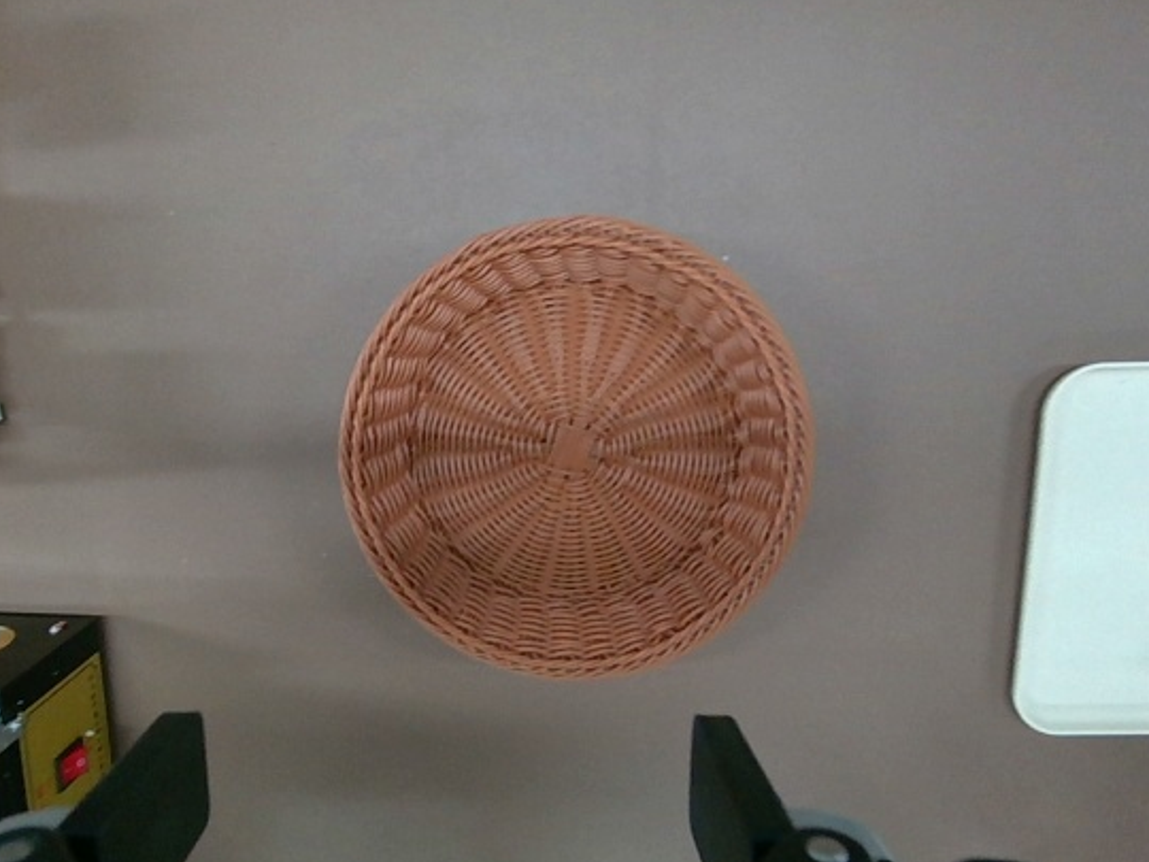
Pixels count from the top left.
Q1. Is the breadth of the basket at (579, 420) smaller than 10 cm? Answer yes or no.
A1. no

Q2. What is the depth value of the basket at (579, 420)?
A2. 54.6 cm

